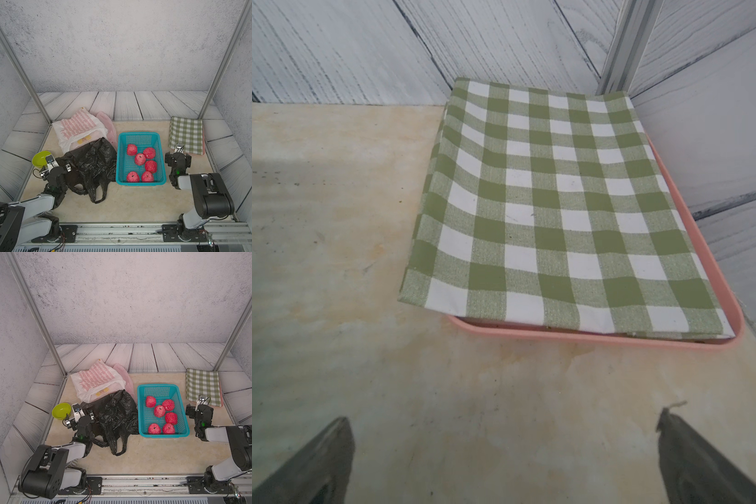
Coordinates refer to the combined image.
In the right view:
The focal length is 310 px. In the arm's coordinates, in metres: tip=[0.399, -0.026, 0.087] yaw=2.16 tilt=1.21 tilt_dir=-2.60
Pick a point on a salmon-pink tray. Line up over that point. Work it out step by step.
Salmon-pink tray: at (598, 337)
Going straight down, the gripper lands at: (490, 466)
Error right in the image ≈ 0.061 m
Error up in the image ≈ 0.062 m
Image right, in the arm's axes = (cos(yaw), sin(yaw)) = (cos(2.16), sin(2.16)) = (-0.556, 0.831)
Image up, in the arm's axes = (-sin(yaw), cos(yaw)) = (-0.831, -0.556)
Move = error right * image right + error up * image up = 0.061 * (-0.556, 0.831) + 0.062 * (-0.831, -0.556) = (-0.085, 0.016) m
Target = tip + move = (0.399, -0.026) + (-0.085, 0.016) = (0.314, -0.010) m
Length of the move = sqrt((-0.085)^2 + 0.016^2) = 0.086 m
Lined up before moving (within 0.02 m)? 0.086 >= 0.02, so no
